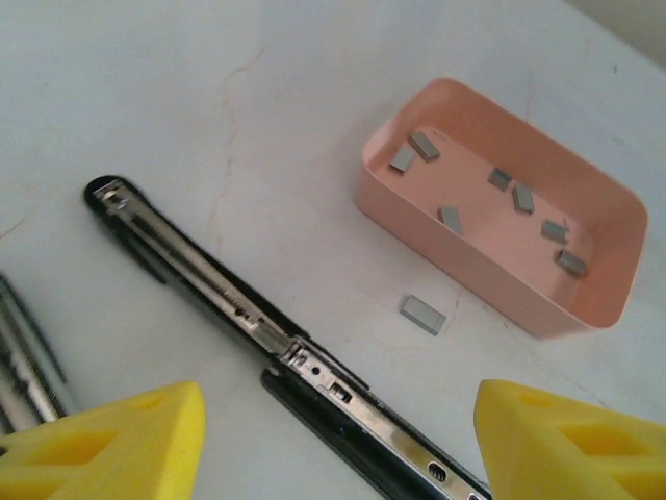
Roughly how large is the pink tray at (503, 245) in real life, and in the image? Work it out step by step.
Real span: about 18.4 cm
Edges: (386, 123), (627, 296)
Span in pixels = sqrt((627 - 386)^2 + (296 - 123)^2) = 297 px
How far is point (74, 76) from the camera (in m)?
0.289
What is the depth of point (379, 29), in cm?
39.8
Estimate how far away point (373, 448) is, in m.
0.194
